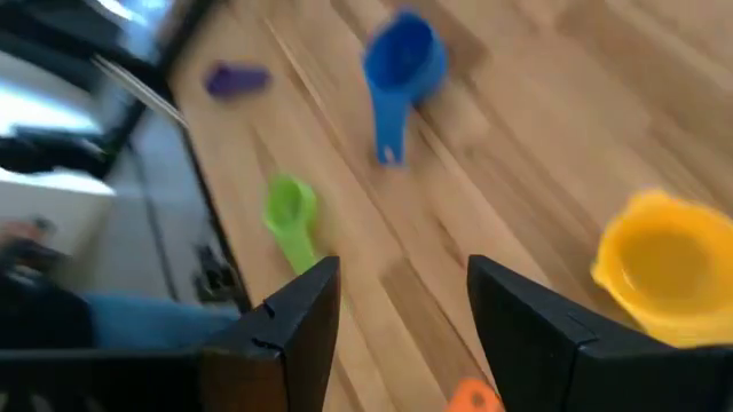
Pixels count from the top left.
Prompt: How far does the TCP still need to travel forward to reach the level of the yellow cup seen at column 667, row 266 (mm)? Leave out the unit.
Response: 119

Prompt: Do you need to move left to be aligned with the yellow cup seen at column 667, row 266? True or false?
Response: False.

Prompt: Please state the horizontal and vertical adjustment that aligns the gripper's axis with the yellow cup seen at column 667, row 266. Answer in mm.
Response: right by 184, down by 66

